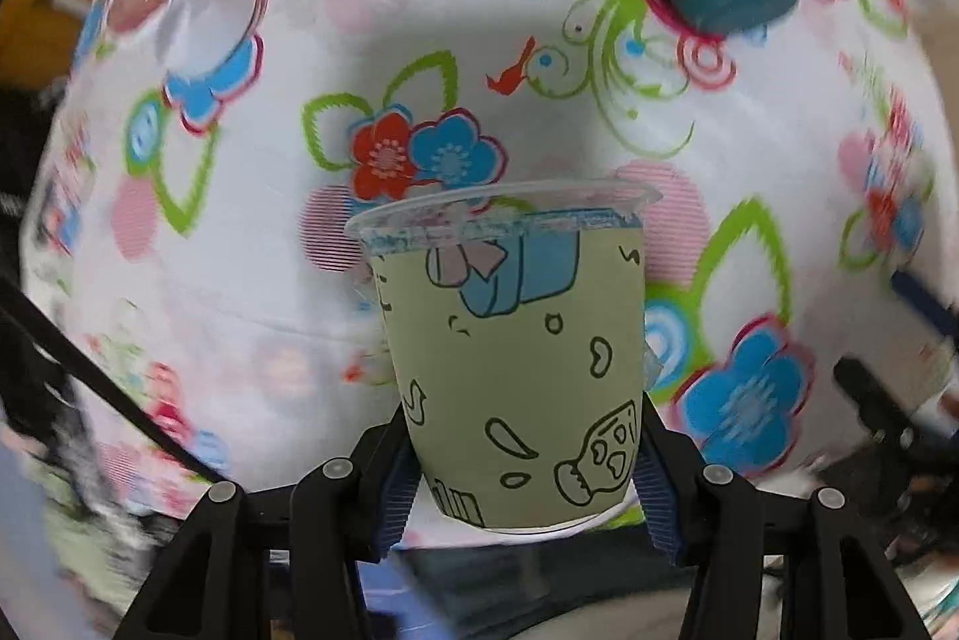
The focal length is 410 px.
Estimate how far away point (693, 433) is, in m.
0.174
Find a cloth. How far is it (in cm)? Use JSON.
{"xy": [454, 23], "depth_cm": 15.4}
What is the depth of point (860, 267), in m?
0.167
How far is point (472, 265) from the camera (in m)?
0.068
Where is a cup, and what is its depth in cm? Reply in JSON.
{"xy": [510, 294], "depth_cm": 6.8}
